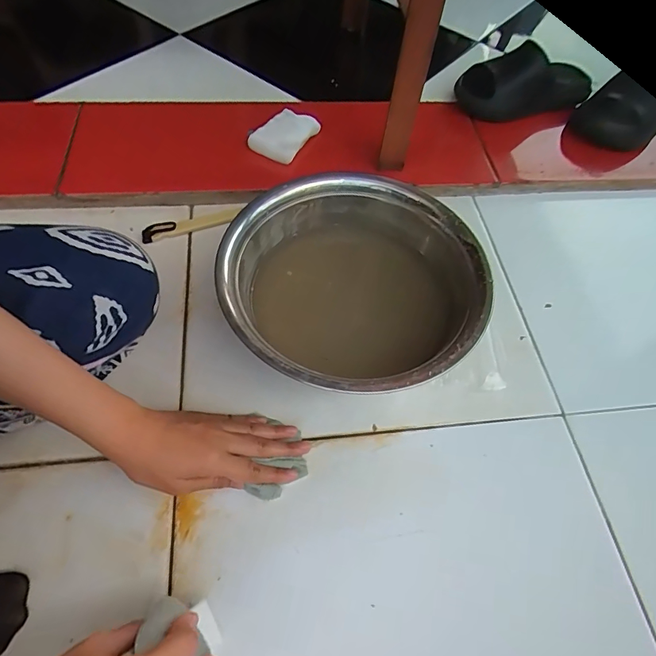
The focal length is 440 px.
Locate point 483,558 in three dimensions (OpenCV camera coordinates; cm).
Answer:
(13.8, 20.5, 39.4)

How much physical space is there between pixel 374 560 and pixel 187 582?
15.9 centimetres

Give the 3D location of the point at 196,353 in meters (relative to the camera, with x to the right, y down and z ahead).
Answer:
(-0.146, 0.029, 0.493)

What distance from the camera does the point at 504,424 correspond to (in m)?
0.466

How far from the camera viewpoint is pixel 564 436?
1.498 ft

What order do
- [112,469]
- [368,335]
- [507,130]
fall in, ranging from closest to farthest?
1. [112,469]
2. [368,335]
3. [507,130]

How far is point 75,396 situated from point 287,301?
25.1cm

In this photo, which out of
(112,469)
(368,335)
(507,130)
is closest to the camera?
(112,469)

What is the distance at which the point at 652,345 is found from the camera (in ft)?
5.265

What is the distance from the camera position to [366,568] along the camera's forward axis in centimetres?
38.8

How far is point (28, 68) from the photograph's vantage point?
88.1 cm

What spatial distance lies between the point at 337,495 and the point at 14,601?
0.271 metres

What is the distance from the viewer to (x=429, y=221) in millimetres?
503

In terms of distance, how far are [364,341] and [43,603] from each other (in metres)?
0.391

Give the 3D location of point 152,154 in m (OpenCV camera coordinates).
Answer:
(-0.304, -0.300, 0.768)

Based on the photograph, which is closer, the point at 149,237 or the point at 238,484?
the point at 238,484

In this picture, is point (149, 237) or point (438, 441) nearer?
point (438, 441)

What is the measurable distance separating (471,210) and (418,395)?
314mm

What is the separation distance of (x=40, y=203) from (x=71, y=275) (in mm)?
293

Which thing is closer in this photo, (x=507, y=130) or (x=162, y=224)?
(x=162, y=224)

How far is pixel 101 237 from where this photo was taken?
15.90 inches

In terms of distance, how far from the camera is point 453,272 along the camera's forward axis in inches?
18.93

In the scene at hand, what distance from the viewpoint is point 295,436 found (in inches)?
17.20
